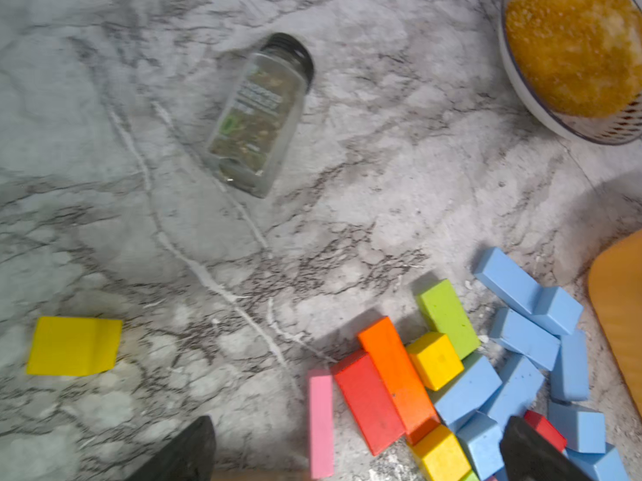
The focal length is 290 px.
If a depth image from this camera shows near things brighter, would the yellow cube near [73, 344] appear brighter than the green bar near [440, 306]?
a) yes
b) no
a
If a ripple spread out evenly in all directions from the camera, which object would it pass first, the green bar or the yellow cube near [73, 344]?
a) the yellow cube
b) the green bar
a
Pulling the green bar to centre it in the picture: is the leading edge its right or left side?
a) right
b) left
b
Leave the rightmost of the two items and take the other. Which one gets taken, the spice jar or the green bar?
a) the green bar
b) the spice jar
b
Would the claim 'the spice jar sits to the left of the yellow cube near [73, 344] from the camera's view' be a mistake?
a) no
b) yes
b
